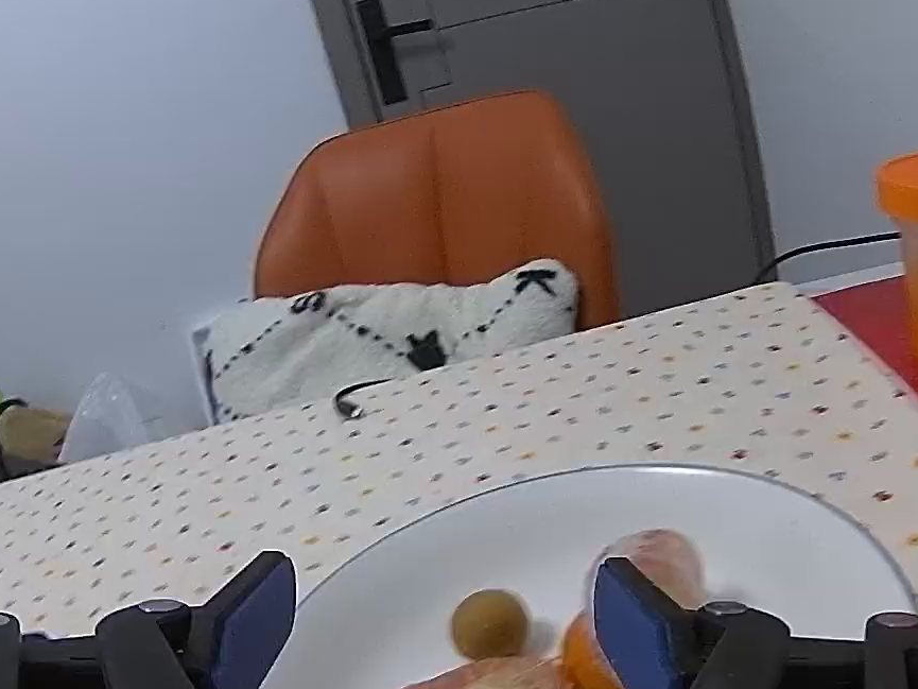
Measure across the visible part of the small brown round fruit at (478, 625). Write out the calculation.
Physical size ≈ 2.7 cm
Endpoints: (450, 629), (528, 619)
Apparent size = √((528 − 450)² + (629 − 619)²) = 79 px
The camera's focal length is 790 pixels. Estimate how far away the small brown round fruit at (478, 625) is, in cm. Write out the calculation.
Distance from the camera = focal length × physical size / apparent size = 790 × 2.7 / 79 = 27.0 cm
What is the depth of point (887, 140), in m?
1.10
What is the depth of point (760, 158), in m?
1.68
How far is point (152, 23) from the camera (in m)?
1.57
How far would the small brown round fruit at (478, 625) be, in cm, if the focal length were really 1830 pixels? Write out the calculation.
Distance from the camera = focal length × physical size / apparent size = 1830 × 2.7 / 79 = 62.5 cm
